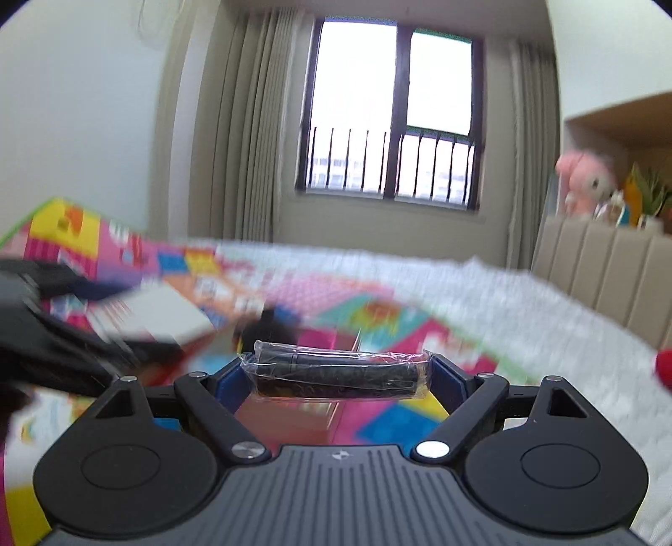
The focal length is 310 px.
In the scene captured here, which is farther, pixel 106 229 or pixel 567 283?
pixel 567 283

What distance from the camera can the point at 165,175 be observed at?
1482 millimetres

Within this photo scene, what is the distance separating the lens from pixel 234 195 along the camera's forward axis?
7.116ft

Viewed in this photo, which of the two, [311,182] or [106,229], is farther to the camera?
[311,182]

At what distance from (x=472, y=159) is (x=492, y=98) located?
1.851 feet

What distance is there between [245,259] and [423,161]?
1.672m

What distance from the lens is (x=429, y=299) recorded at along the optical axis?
2.862ft

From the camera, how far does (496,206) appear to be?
212.0 cm

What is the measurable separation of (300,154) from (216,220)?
806 mm

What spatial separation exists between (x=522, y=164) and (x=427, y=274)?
1.497 m

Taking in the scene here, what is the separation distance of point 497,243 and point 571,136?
108.7 centimetres

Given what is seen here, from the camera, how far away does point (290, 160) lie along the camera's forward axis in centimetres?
218.8

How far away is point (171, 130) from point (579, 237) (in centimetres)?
218.7

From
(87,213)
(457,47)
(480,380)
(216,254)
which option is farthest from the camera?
(457,47)

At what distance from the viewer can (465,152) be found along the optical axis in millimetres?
2086

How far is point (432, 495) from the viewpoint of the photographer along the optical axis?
0.141ft

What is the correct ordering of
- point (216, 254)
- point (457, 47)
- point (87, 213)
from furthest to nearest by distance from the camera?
point (457, 47) > point (216, 254) > point (87, 213)

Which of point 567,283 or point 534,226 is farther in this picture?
point 534,226

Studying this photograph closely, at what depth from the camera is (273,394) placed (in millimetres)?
117

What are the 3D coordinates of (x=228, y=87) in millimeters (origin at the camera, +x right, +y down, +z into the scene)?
(-895, -1538, 1972)

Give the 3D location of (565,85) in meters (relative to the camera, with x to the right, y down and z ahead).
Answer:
(1.286, -1.149, 1.182)

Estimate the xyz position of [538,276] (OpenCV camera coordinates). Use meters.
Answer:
(1.040, -0.042, 1.428)

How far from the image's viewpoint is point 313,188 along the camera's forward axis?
2.272 metres
